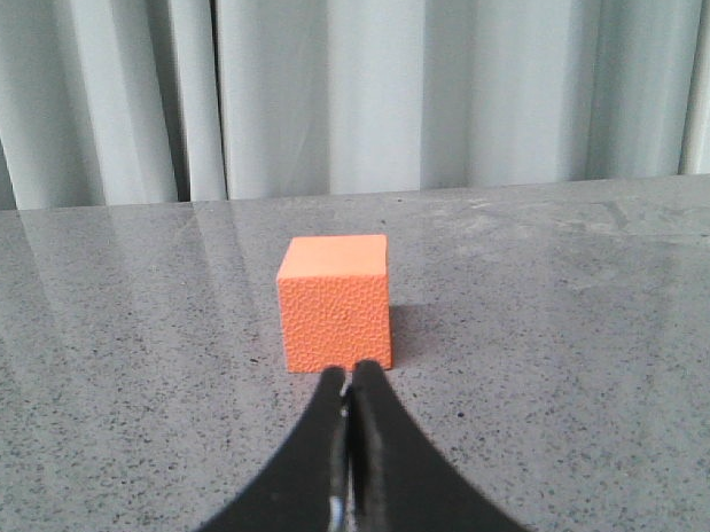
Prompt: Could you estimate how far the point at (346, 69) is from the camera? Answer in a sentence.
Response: That's 622 mm.

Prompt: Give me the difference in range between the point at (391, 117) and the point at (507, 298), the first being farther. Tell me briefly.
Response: 236 mm more distance.

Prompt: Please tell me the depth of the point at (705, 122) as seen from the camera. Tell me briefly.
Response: Around 631 mm.

